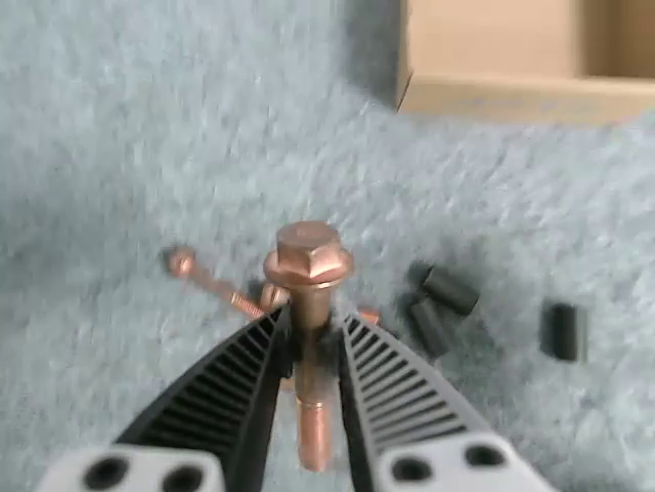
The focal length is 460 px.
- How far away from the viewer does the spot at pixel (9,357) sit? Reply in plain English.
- Close to 11.3 inches.
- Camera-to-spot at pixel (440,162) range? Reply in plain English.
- Depth: 11.6 inches.
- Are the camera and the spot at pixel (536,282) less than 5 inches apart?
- no
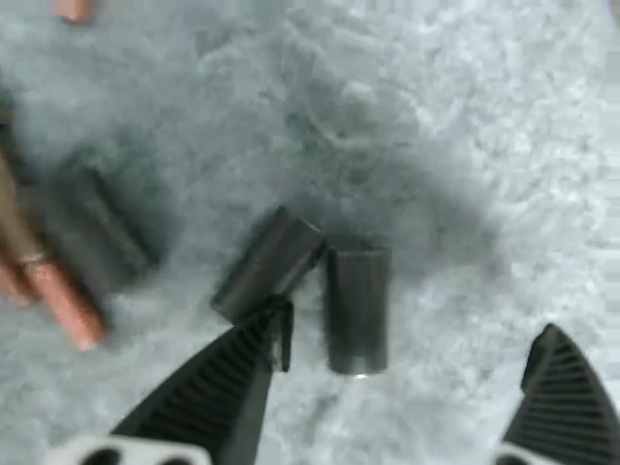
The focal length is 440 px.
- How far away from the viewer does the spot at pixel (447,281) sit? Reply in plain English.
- Close to 5.2 inches.
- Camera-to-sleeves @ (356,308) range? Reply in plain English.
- Depth: 4.6 inches.
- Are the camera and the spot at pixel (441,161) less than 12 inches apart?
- yes
